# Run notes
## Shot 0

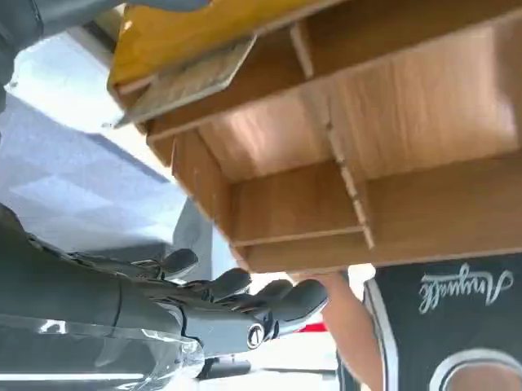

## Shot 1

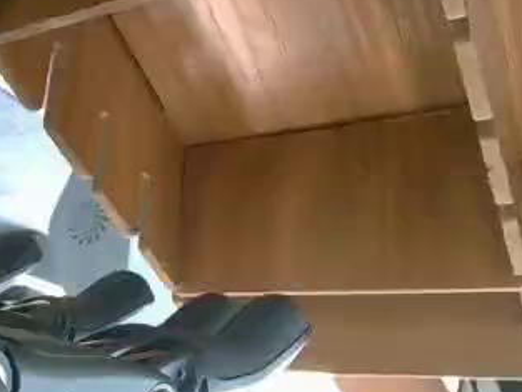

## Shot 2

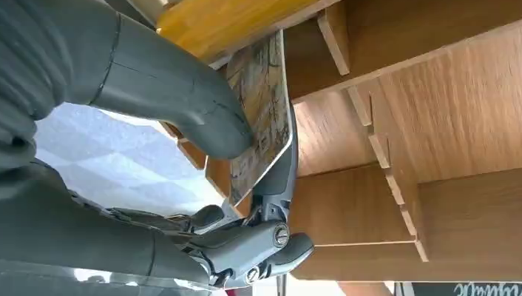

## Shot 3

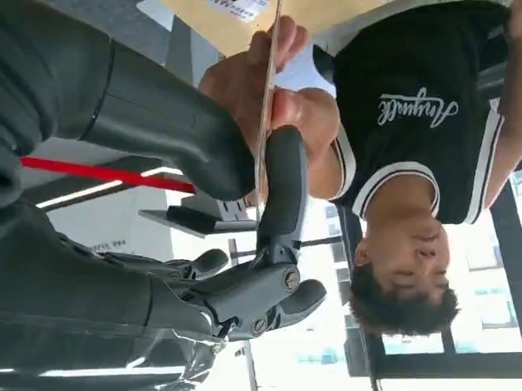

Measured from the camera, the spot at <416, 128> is seventy centimetres away.
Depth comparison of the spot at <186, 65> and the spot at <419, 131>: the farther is the spot at <186, 65>.
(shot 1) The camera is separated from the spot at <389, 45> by twenty centimetres.
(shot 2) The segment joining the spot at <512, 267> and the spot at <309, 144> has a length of thirteen centimetres.
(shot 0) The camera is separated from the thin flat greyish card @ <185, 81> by fourteen centimetres.
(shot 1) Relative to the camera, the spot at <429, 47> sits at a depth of twenty centimetres.
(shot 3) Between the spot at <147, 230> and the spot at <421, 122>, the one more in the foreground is the spot at <421, 122>.
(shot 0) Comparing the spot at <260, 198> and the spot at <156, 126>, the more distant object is the spot at <260, 198>.
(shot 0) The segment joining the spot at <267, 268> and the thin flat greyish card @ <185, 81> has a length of sixteen centimetres.
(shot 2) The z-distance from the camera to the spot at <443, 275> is eighteen centimetres.
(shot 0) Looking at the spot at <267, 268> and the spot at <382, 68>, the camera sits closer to the spot at <382, 68>.
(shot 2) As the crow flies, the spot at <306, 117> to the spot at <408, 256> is ten centimetres.
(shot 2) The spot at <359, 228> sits nineteen centimetres from the camera.
